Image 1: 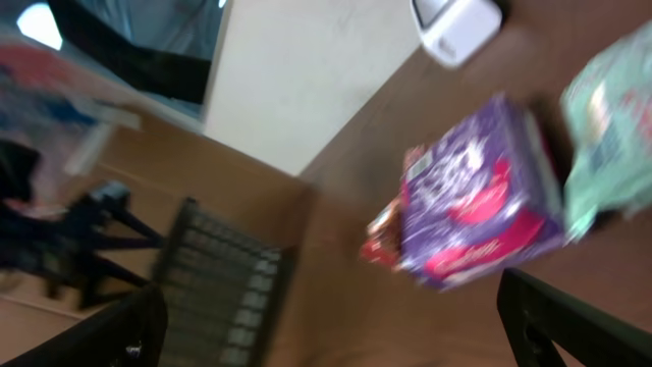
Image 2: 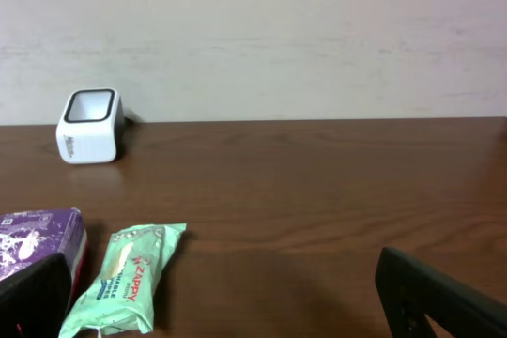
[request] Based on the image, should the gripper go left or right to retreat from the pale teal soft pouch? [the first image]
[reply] Left
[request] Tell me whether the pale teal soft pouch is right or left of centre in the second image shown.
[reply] Left
